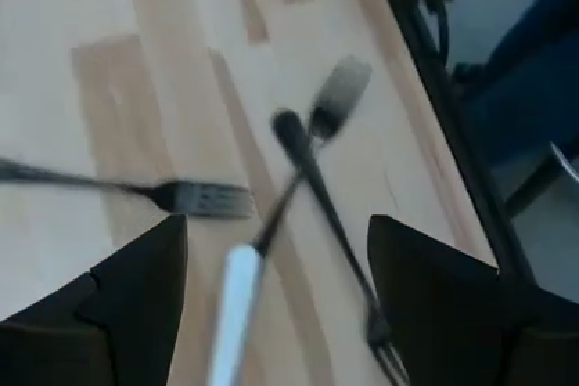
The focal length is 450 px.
### Is nudging the silver fork located at (101, 181) to the left in the camera frame the way to close the gap between it and the gripper?
no

### In the camera image, which side of the silver fork located at (101, 181), right or left, is the one nearer the gripper?
right

